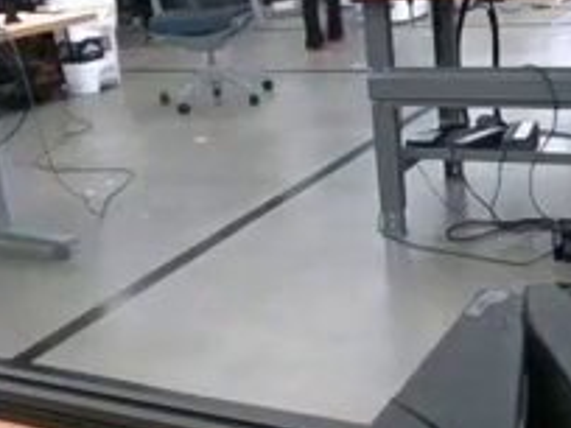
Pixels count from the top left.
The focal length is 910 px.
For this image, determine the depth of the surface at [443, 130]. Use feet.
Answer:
10.2
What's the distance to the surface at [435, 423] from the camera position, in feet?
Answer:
0.2
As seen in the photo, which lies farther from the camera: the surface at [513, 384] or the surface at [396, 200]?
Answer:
surface at [396, 200]
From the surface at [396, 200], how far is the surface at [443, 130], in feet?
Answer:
1.1
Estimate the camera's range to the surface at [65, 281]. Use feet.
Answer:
9.7
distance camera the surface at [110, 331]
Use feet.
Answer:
8.6
